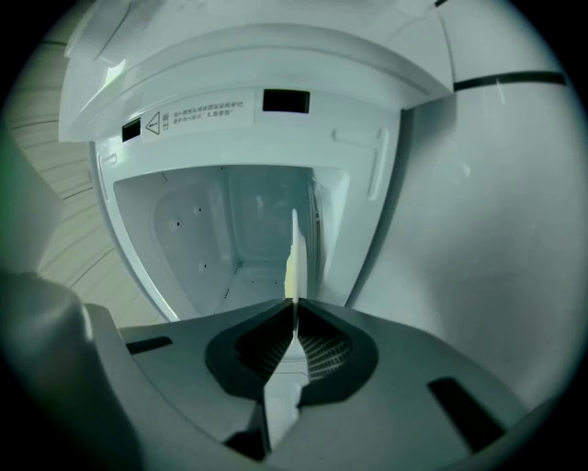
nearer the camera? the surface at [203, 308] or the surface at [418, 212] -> surface at [418, 212]
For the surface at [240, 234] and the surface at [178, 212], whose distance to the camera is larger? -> surface at [240, 234]
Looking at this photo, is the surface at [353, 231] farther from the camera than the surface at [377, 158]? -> Yes.
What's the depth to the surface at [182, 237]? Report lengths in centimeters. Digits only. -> 18.2
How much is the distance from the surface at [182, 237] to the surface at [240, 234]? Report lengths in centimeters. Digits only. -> 19.2
